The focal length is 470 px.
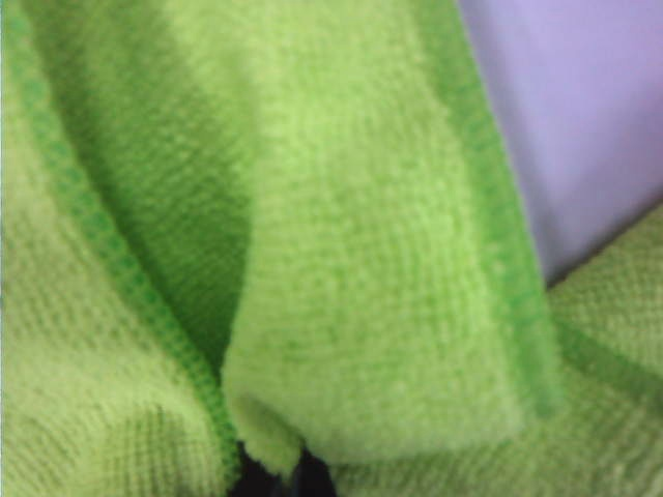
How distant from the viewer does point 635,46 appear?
3.11 inches

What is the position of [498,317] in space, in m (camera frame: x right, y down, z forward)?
(0.027, 0.011, 0.079)

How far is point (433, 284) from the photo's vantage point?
0.077 m

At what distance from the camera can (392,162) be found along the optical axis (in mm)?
76

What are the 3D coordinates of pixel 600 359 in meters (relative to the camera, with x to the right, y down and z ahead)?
(0.047, 0.020, 0.086)

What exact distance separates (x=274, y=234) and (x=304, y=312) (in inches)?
0.53

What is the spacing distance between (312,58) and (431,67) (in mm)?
20

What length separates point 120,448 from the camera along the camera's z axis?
0.278 ft

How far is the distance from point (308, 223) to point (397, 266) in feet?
0.052

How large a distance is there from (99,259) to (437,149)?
0.059m

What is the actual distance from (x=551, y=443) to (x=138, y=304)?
0.074 meters

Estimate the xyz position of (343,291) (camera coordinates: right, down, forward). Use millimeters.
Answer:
(0, 7, 75)

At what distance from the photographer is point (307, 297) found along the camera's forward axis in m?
0.075

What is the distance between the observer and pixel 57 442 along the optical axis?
8.9cm

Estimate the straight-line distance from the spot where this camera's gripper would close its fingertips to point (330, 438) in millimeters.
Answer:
17

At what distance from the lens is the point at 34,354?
0.272 ft

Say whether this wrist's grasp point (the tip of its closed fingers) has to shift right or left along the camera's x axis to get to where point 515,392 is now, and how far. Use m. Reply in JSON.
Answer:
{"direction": "right", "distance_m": 0.039}

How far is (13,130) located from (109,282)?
29 millimetres

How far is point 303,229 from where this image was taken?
7.5 centimetres

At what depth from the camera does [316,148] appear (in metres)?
0.075

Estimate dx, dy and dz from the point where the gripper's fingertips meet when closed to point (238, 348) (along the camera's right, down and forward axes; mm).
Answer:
(-8, -21, -14)
